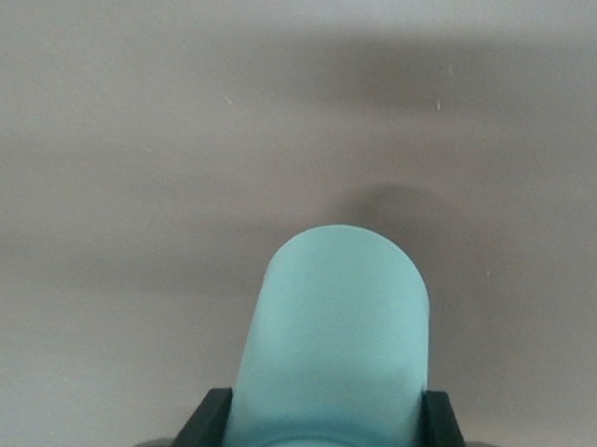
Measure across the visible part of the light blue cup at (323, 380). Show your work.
True size ≈ 5.7 cm
Endpoints: (238, 376), (426, 386)
Size in the image = √((426 − 238)² + (386 − 376)²) = 188 px
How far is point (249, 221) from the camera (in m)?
0.285
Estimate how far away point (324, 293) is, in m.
0.157
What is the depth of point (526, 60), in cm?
23.2
